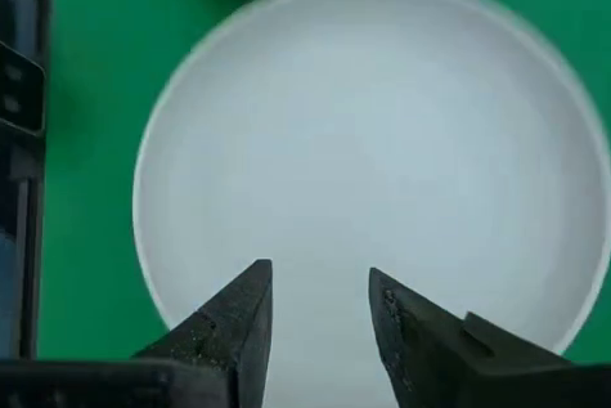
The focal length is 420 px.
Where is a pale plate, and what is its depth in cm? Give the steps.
Location: (377, 189)
Endpoints: (155, 302), (584, 89)
Span in pixels = sqrt((584 - 155)^2 + (302 - 89)^2) = 479 px
Real span: about 19.6 cm
Depth = focal length * real span / span in pixels = 420 * 19.6 / 479 = 17.2 cm
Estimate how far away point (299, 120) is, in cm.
20.1
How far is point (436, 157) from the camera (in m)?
0.186
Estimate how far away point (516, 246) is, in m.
0.166
